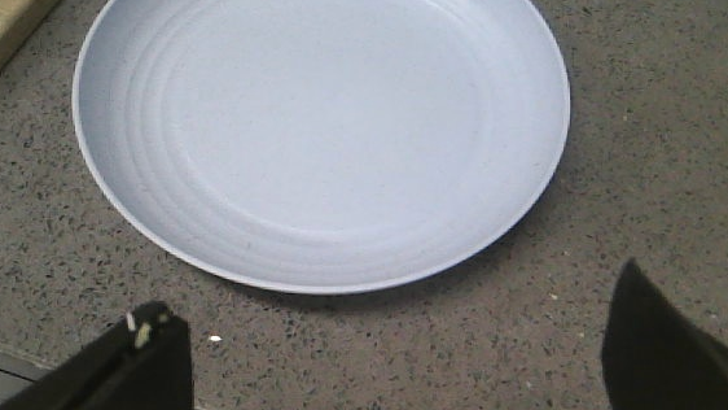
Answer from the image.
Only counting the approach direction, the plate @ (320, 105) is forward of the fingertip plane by 212 mm.
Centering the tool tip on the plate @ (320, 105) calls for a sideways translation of 35 mm to the left.
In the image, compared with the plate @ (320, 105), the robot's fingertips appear lower.
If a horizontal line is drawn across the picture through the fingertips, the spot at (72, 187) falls above it.
